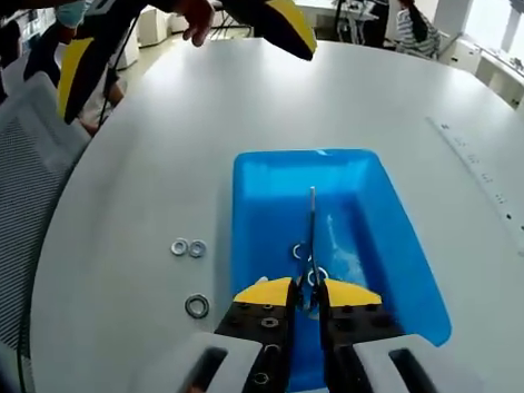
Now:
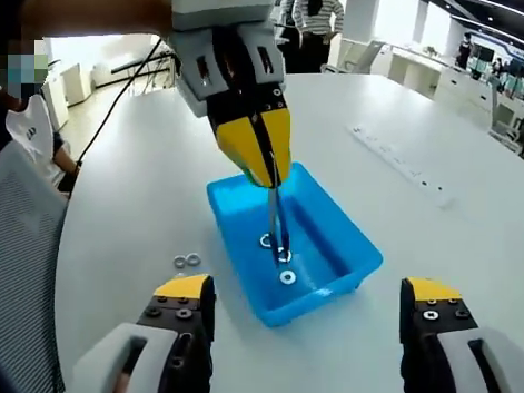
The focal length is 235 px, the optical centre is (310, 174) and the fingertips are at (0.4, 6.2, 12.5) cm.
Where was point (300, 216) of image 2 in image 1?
[357, 226]
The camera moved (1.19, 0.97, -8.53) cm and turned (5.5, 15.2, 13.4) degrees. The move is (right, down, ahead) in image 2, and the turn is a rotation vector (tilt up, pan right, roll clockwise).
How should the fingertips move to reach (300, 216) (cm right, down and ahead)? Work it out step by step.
In image 1: (357, 226)
Lens distortion: small
Without the rotation = (357, 226) rotated by (-5.5, -15.2, -13.4) degrees = (308, 243)
Shift in y = 243 - 216 = 27 px
Pixels from centre = 243 - 174 = 69 px
Depth = (focal length * move down - pixels from centre * move ahead) / shift = (235 * 0.97 - 69 * (-8.53)) / 27 = (227.95 - (-588.57)) / 27 = 816.52 / 27 = 30.2 cm
Right of the camera = (x - centre x) * depth / focal length = (300 - 310) * 30.2 / 235 = -1.3 cm
Down from the camera = (y - centre y) * depth / focal length = (216 - 174) * 30.2 / 235 = 5.4 cm
From the fingertips = (right, down, depth) - fingertips = (-1.3, 5.4, 30.2) - (0.4, 6.2, 12.5) = (-1.7, -0.8, 17.7) cm
Would the fingertips close on that exact spot? no
